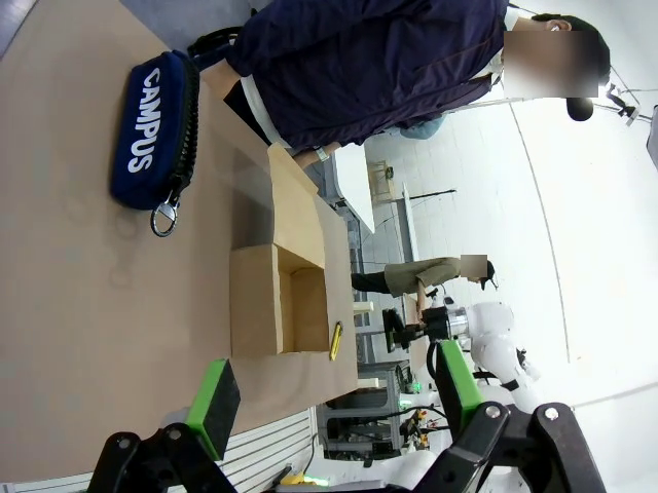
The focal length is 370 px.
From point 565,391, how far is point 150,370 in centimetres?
440.1

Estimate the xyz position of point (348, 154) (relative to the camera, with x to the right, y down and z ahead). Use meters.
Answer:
(0.078, -0.407, 1.521)

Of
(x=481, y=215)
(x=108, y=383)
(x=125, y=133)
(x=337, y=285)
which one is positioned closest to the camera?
(x=108, y=383)

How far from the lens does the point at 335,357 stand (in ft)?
3.44

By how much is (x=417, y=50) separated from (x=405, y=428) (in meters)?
2.62

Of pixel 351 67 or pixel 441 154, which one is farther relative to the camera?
pixel 441 154

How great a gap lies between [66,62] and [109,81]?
76 millimetres

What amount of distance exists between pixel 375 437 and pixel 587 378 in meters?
2.66

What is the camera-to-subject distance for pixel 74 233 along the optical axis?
0.33 m

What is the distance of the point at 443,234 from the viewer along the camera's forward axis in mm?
4424

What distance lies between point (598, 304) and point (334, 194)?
3810mm

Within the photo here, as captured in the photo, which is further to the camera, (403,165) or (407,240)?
(403,165)

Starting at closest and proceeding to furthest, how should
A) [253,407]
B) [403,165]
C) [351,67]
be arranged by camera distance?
[253,407] → [351,67] → [403,165]

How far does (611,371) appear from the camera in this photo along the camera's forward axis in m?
3.21

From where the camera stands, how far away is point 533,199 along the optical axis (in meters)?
4.06

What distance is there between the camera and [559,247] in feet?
12.52

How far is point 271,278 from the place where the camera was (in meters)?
0.59

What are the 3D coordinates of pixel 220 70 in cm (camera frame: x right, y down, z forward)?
(-23.5, -39.1, 71.4)

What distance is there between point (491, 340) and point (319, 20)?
33.07 inches

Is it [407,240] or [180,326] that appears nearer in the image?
[180,326]

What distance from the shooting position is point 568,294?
3.67 m

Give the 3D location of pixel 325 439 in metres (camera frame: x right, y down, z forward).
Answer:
(-0.033, 1.518, 2.757)

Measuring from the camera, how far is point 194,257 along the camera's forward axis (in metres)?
0.54
